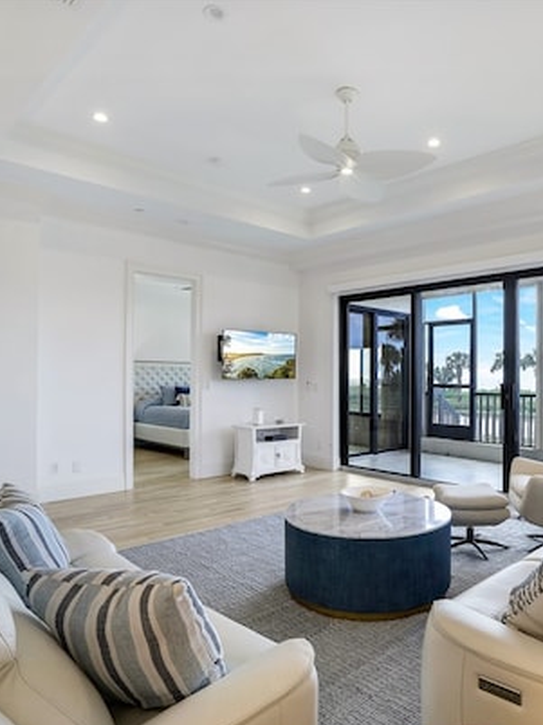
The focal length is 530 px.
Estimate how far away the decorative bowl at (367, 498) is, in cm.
322.7
